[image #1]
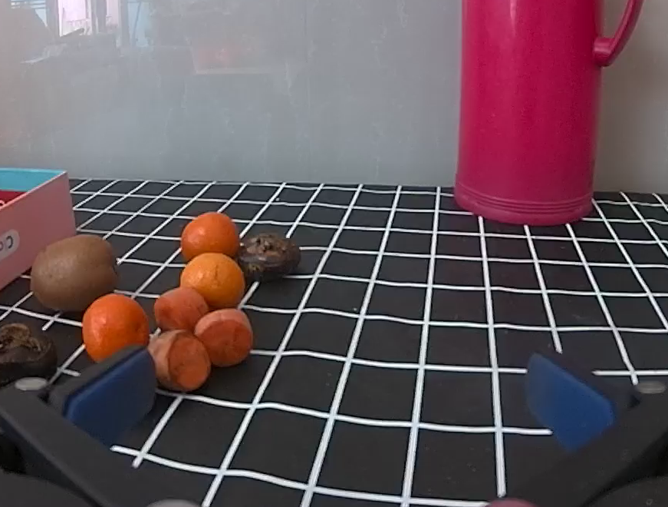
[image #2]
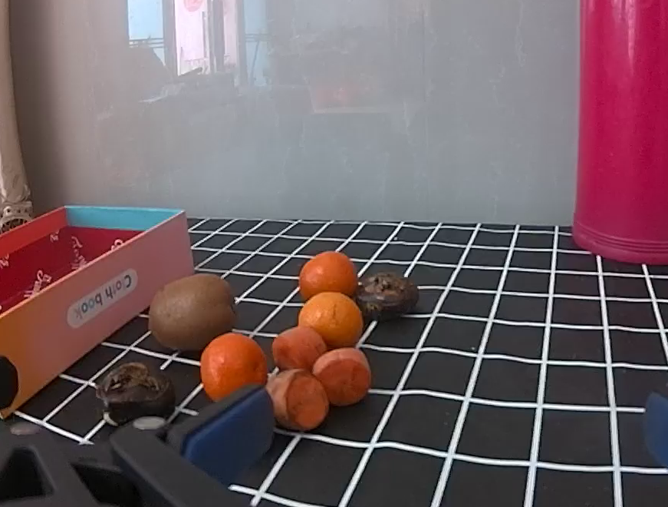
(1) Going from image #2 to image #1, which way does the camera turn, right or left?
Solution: right
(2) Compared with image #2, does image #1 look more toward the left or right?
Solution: right
